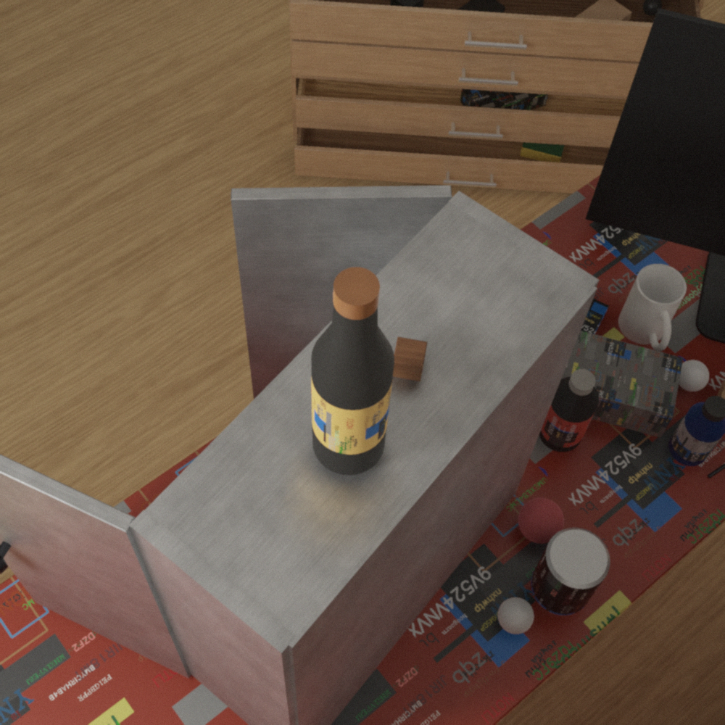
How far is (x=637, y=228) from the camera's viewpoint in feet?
4.886

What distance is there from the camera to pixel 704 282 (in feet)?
5.108

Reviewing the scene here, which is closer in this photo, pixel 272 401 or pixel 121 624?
pixel 272 401

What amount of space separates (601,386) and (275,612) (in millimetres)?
715

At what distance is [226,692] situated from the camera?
116.8cm

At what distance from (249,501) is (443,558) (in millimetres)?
391

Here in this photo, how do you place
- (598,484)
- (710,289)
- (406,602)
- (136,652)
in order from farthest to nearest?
1. (710,289)
2. (598,484)
3. (136,652)
4. (406,602)

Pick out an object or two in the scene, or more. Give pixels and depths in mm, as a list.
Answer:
- ball [540,520]: 1316 mm
- bottle [351,378]: 749 mm

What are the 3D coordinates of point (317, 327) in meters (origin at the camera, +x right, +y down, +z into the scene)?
(-0.051, -0.040, 1.222)

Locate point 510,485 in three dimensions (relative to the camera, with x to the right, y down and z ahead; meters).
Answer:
(0.178, 0.148, 1.296)

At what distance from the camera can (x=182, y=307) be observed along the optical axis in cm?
243.0

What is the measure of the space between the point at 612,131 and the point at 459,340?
171.2 cm

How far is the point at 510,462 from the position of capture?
1.179 meters

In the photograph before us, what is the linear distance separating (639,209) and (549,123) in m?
1.092

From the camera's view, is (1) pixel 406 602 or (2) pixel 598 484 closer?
(1) pixel 406 602

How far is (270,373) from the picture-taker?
4.292 feet

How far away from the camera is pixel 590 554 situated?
123.7 centimetres

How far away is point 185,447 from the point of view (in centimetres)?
225.6
